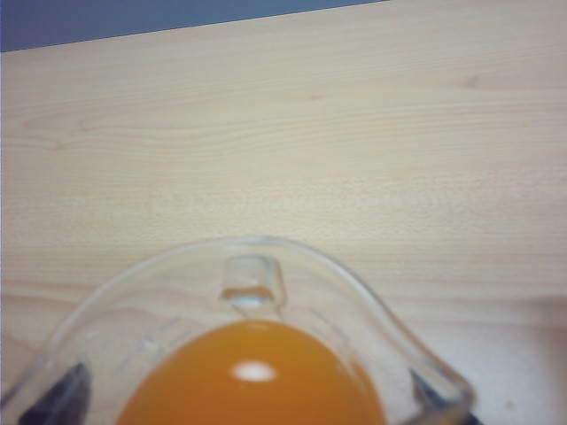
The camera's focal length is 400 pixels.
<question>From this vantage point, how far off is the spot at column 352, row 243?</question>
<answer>about 158 millimeters</answer>
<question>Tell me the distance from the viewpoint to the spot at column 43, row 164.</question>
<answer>about 247 millimeters</answer>
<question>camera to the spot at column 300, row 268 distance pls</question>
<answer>about 158 millimeters</answer>
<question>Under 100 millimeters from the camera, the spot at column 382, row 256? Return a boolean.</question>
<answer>false</answer>
